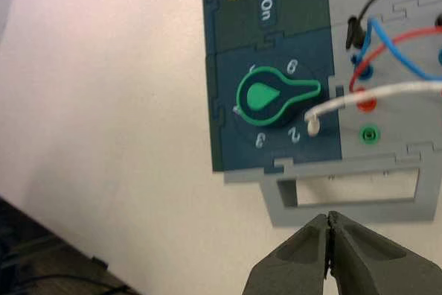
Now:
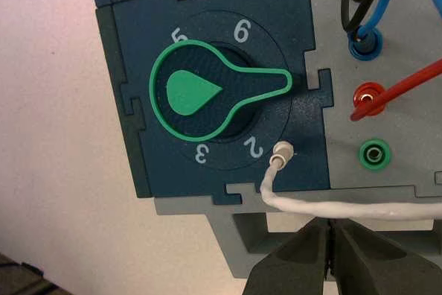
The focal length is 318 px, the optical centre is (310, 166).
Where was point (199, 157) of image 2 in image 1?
[258, 142]
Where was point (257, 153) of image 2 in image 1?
[296, 138]
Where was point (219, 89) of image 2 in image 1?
[279, 92]
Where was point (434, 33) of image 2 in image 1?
[401, 64]
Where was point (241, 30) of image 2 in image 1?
[291, 65]
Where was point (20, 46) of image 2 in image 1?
[131, 90]
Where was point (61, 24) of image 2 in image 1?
[162, 75]
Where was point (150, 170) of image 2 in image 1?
[224, 152]
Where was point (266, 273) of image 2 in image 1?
on the gripper
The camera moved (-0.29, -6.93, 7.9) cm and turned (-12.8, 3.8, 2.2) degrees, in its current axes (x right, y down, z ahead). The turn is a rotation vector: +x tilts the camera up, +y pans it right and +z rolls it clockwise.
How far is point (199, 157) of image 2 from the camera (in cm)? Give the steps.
Match in image 1: (258, 142)
Lens distortion: small
Corrected for the turn = (258, 142) rotated by (12.8, -3.8, -2.2) degrees = (231, 70)
Parallax in y = 70 − 157 = -87 px
Pixels from centre = 70 − 166 = -96 px
Depth = (focal length × move down − pixels from centre × move ahead) ÷ parallax = (318 × (-6.93) − (-96) × 7.9) ÷ (-87) = (-2203.74 − (-758.4)) ÷ (-87) = -1445.34 ÷ (-87) = 16.6 cm
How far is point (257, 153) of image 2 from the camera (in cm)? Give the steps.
Match in image 1: (296, 138)
Lens distortion: small
Corrected for the turn = (296, 138) rotated by (12.8, -3.8, -2.2) degrees = (271, 64)
Parallax in y = 64 − 153 = -89 px
Pixels from centre = 64 − 166 = -102 px
Depth = (focal length × move down − pixels from centre × move ahead) ÷ parallax = (318 × (-6.93) − (-102) × 7.9) ÷ (-89) = (-2203.74 − (-805.8)) ÷ (-89) = -1397.94 ÷ (-89) = 15.7 cm
